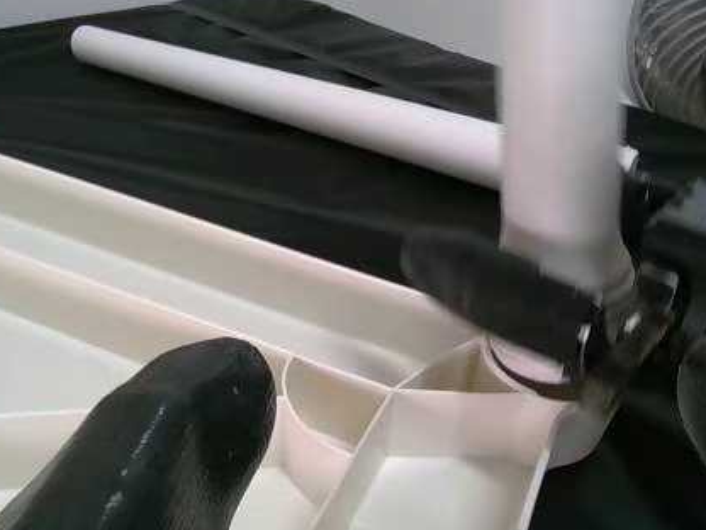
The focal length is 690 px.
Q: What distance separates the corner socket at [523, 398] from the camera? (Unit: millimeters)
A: about 203 mm
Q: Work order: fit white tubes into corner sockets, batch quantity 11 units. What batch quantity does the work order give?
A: The work order gives a batch quantity of 11 units.
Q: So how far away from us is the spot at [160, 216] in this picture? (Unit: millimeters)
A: about 272 mm
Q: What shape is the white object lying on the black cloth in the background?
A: It is a long, straight cylinder.
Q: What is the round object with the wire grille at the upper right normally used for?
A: Blowing air to cool things
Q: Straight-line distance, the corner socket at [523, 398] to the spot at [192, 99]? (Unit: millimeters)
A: about 310 mm
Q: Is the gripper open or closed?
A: The gripper is open, with its black fingers spread apart.
